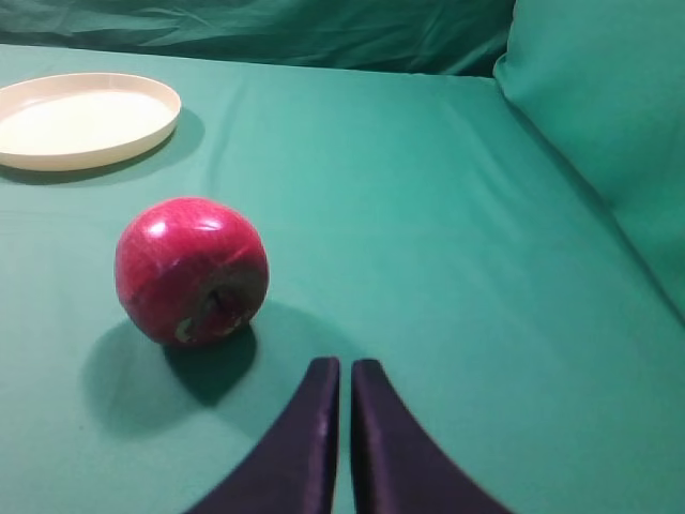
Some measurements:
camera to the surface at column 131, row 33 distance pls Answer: 0.721 m.
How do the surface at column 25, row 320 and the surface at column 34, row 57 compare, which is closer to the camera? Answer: The surface at column 25, row 320.
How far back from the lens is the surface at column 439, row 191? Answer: 0.488 m.
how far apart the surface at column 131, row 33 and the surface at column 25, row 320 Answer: 0.485 m.
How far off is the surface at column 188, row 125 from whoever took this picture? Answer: 0.542 m.
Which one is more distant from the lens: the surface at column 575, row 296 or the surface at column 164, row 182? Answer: The surface at column 164, row 182.
